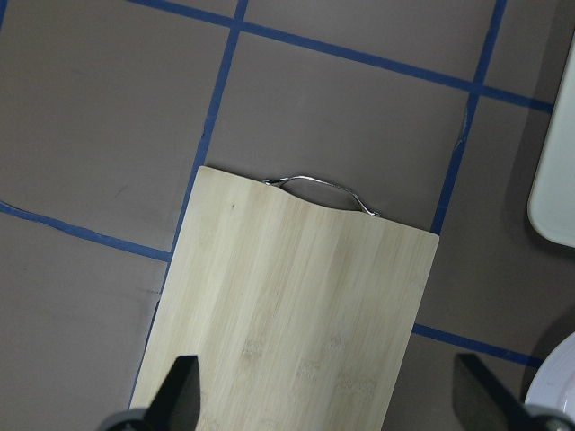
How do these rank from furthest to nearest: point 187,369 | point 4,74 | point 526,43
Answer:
point 4,74
point 526,43
point 187,369

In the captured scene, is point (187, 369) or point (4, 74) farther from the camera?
point (4, 74)

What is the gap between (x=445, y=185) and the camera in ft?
1.35

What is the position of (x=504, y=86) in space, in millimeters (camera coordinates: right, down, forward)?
(209, -126, 407)

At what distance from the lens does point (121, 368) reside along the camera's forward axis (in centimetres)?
42.9

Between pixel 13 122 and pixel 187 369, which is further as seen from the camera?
pixel 13 122

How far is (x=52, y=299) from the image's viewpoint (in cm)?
43.3

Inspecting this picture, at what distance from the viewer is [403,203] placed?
0.41 meters

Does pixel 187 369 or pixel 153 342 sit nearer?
pixel 187 369

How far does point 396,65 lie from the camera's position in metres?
0.41

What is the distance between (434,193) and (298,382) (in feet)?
0.76

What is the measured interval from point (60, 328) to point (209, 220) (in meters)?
0.20

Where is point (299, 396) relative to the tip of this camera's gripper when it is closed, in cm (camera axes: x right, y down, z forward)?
(-0.4, 12.2, 25.1)

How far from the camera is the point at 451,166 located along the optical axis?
1.347ft

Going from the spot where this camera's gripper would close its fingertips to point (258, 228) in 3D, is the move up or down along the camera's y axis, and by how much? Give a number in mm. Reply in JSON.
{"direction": "up", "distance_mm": 45}

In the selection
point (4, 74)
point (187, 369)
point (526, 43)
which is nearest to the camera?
point (187, 369)

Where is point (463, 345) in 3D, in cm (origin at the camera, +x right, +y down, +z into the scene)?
(17.0, 13.0, 41.2)

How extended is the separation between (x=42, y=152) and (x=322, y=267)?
31.3 centimetres

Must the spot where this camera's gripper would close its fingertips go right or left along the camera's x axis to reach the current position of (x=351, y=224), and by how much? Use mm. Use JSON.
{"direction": "right", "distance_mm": 47}

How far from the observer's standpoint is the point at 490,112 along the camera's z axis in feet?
1.34

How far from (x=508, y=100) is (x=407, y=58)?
10.7 centimetres

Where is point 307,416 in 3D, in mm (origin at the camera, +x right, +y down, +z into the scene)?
(16, 200, 412)

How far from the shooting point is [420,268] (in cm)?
40.7

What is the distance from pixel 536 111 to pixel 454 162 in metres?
0.09

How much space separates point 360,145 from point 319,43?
11.0cm

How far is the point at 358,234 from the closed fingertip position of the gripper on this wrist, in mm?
257

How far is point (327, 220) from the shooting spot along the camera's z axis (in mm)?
411
